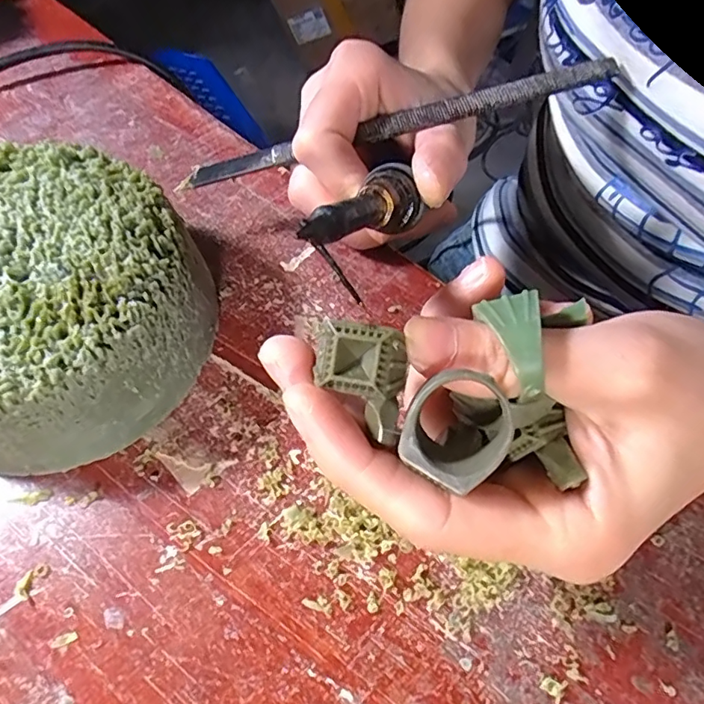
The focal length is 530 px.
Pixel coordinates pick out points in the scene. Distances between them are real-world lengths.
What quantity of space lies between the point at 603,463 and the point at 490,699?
0.245 feet

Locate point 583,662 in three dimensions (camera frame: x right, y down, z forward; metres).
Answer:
(0.065, 0.088, 0.149)

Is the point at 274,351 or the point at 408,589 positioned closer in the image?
the point at 274,351

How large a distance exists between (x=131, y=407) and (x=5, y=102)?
198mm

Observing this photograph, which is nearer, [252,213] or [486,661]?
[486,661]

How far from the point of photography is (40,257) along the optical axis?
0.158m

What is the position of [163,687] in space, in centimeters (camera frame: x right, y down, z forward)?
(-5.1, 9.1, 14.2)

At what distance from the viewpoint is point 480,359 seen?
0.403 ft

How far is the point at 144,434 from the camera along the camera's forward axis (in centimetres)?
17.7

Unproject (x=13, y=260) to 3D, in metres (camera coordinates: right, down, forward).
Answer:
(-0.101, -0.027, 0.157)

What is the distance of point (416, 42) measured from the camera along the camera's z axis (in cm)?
28.7

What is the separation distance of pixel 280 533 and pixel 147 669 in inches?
1.95

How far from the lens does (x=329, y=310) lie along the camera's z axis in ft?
0.678

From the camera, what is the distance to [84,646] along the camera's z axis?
0.146 meters

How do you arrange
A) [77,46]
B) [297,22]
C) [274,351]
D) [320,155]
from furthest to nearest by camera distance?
[297,22], [77,46], [320,155], [274,351]

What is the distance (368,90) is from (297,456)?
0.134 meters

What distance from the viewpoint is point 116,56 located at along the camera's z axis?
0.279m

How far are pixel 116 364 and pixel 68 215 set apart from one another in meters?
0.053

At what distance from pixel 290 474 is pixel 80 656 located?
7.5cm

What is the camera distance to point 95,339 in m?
0.147

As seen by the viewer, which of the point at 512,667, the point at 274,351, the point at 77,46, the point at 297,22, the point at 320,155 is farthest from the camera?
the point at 297,22

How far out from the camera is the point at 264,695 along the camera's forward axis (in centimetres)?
14.2

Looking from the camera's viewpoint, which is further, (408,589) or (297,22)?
(297,22)
